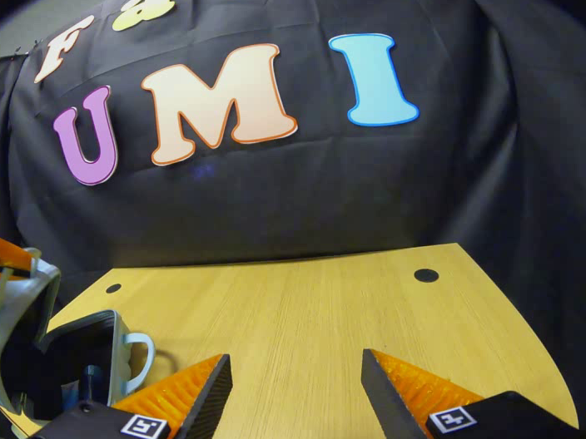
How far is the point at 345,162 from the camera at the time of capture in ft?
1.884

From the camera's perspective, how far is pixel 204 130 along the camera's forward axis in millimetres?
559

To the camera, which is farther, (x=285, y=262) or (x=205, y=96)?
(x=285, y=262)

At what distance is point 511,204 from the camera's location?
1.795 ft

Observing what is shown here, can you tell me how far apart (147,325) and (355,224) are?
0.538 m

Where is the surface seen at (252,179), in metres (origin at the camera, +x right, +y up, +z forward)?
(-0.091, 0.105, 0.594)

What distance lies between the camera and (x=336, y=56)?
1.647 ft

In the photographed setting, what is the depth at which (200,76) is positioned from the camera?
0.523 m

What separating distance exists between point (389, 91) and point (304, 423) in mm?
711

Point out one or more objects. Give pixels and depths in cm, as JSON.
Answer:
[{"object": "wooden table", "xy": [302, 312], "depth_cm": 46.2}, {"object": "skin care bottle", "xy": [92, 378], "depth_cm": 25.6}]

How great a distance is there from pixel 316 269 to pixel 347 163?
0.933 ft

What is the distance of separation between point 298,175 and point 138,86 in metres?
0.502

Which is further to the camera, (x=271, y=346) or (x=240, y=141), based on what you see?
(x=240, y=141)

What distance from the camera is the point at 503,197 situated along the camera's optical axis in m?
0.553

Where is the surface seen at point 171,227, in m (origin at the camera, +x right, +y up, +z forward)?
(-0.319, -0.018, 0.645)

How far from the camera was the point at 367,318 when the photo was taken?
41.8cm

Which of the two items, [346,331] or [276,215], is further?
[276,215]

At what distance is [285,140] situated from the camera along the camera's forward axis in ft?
1.851
